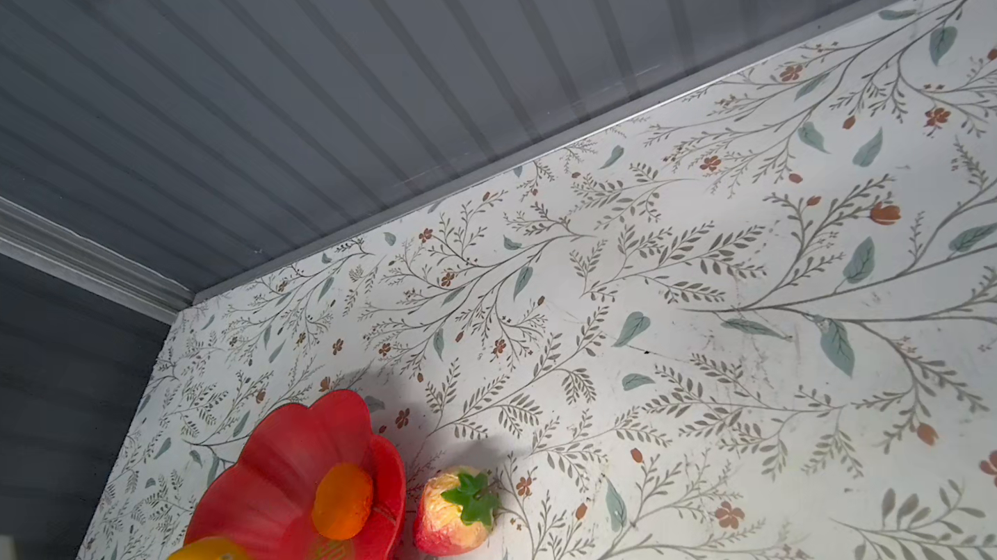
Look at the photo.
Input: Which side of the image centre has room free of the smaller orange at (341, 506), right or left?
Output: right
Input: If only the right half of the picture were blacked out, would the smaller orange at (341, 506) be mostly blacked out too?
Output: no
